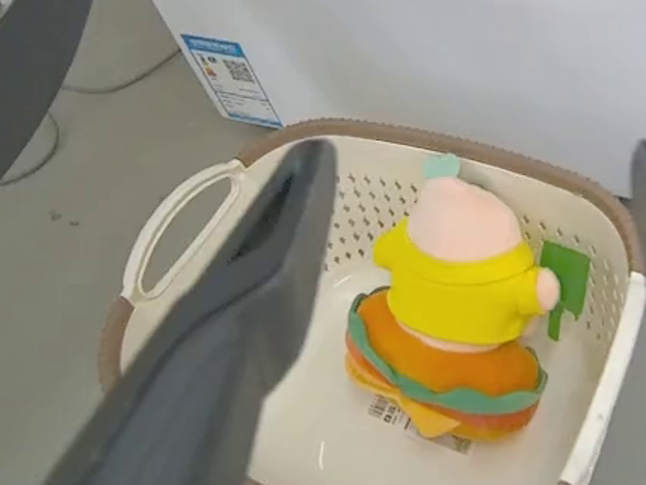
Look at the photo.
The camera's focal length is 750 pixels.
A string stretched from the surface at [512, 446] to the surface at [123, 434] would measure 46.4 cm.
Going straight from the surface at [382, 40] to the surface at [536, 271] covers 21.6 cm.
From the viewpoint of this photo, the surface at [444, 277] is 46.6 cm away.
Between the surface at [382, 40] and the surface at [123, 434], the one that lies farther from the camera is the surface at [382, 40].
